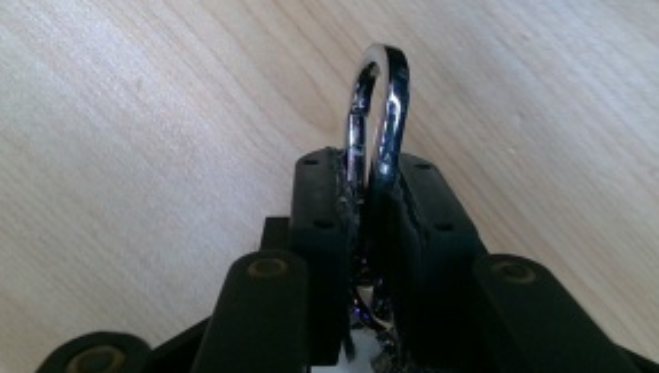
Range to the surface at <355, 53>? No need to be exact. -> 13 centimetres
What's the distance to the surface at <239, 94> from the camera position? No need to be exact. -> 13 centimetres
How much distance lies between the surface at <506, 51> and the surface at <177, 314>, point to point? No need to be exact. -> 12 centimetres
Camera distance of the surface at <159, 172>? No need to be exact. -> 14 centimetres
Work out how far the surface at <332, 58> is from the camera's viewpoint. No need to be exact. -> 13 centimetres
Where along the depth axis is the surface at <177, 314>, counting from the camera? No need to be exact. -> 15 centimetres
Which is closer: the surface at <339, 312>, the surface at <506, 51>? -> the surface at <339, 312>
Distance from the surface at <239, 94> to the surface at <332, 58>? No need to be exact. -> 3 centimetres
